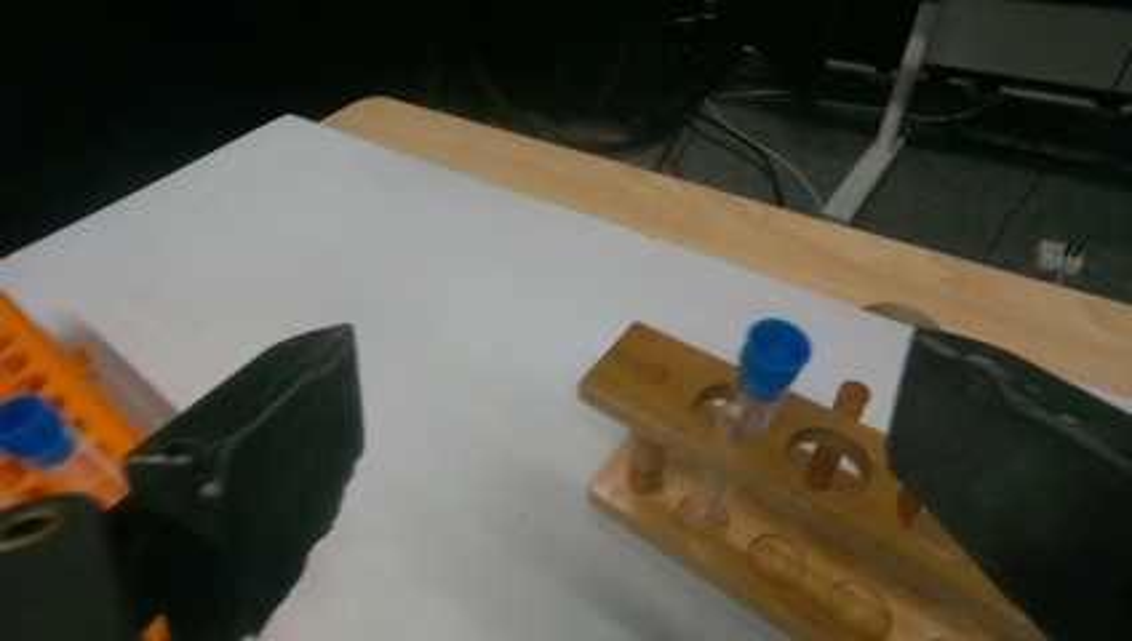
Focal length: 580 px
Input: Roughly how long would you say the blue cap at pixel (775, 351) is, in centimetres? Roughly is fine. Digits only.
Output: 2
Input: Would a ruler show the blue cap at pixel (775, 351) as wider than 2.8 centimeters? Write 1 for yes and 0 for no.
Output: 0
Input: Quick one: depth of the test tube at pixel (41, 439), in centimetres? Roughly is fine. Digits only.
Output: 17
